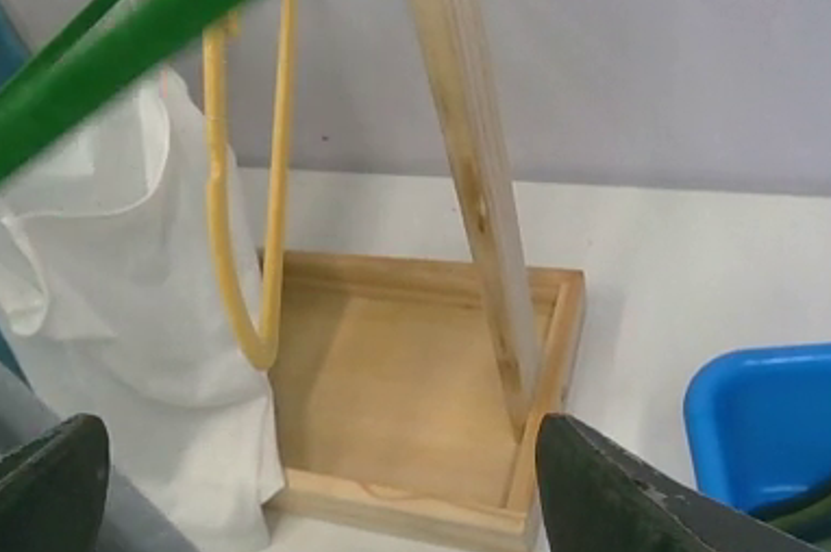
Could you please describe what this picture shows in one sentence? A wooden post rises from a shallow wooden tray on a white surface, with white cloth and a yellow hanger at the left, a blurry green bar above, a blue bin at the right and dark gripper fingers in the foreground.
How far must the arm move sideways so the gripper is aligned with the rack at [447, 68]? 5.5 cm right
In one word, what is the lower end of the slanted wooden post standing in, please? Tray
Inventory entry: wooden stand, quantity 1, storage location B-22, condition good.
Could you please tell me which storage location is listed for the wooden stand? B-22
